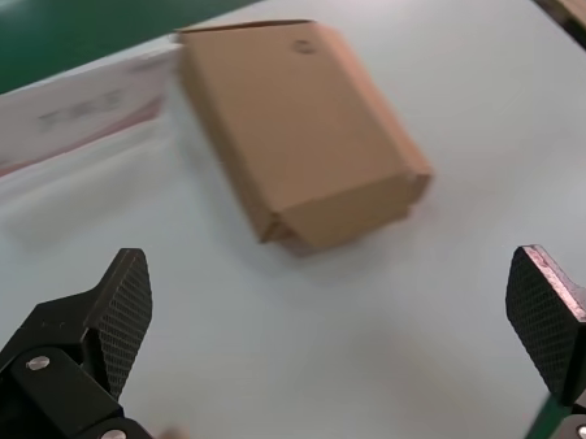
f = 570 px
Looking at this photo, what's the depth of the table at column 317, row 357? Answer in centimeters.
The depth is 51.6 centimeters.

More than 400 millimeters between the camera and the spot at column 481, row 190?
yes

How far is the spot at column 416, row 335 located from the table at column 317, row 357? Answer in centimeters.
It comes to 11.4 centimeters.

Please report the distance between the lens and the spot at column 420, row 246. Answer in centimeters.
Around 63.3 centimeters.

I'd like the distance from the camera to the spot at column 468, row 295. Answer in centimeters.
61.9 centimeters or so.

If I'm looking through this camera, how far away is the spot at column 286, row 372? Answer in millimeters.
Approximately 497 millimeters.

